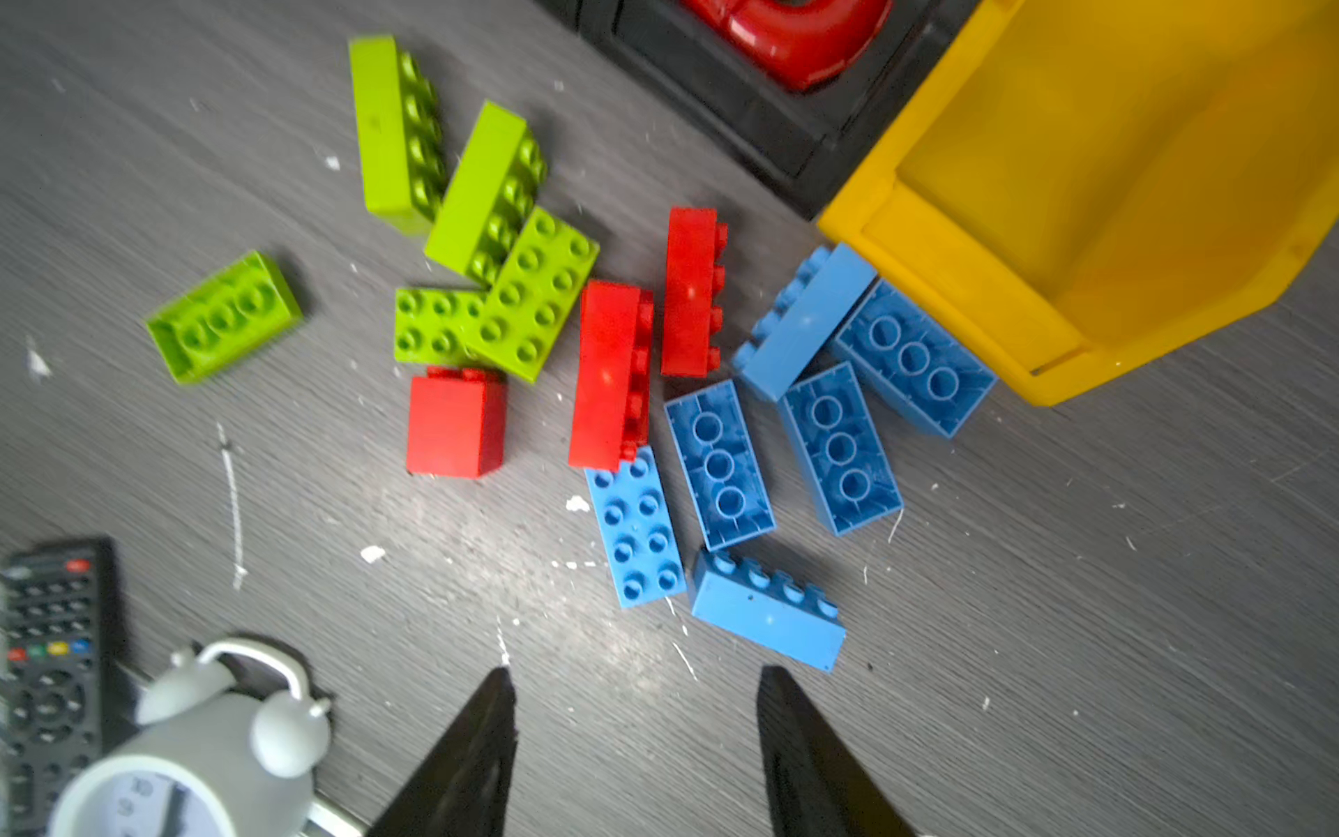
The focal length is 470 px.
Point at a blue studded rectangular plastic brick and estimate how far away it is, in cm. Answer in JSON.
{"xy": [708, 428], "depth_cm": 21.1}
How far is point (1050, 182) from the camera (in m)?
0.21
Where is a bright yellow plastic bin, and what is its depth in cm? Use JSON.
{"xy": [1090, 196], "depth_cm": 21.0}
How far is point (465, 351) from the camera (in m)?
0.21
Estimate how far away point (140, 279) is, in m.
0.23
